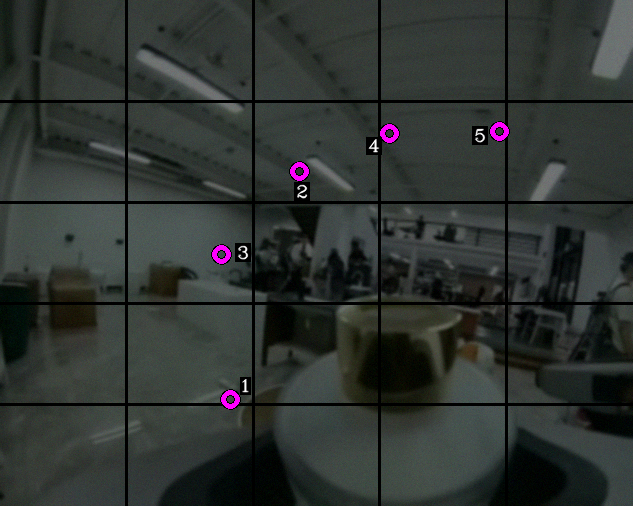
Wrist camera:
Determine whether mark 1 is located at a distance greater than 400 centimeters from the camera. no
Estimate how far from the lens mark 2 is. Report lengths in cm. 488 centimeters
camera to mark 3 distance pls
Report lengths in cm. 646 centimeters
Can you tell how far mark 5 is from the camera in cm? 215 centimeters
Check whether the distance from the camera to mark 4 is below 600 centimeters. yes
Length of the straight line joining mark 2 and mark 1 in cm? 419 centimeters
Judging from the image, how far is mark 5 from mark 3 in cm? 632 centimeters
